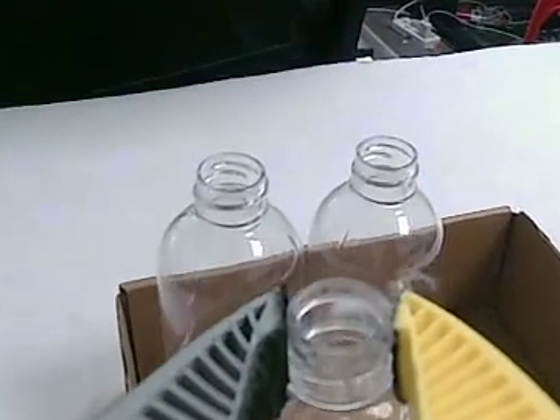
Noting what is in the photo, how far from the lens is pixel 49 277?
301 millimetres

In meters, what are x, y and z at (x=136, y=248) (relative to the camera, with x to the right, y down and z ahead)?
(-0.062, 0.016, 0.314)

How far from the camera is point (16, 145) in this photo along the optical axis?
0.352m

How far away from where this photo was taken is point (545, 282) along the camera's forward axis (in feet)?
0.851

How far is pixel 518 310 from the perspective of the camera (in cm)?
27.3

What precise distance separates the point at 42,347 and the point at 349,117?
195 mm

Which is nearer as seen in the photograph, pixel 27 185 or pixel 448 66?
pixel 27 185

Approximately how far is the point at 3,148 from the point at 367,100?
0.623 feet

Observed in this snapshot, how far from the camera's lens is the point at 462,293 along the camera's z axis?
28.7cm

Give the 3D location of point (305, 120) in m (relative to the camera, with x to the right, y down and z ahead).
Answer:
(0.014, -0.049, 0.382)

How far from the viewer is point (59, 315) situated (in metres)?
0.289

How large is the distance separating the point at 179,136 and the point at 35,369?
0.138m

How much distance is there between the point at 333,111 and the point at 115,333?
17.4 centimetres

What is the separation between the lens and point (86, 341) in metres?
0.282

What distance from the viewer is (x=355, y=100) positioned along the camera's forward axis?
0.399 metres

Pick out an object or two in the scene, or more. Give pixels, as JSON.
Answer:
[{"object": "bottle", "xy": [335, 360]}]
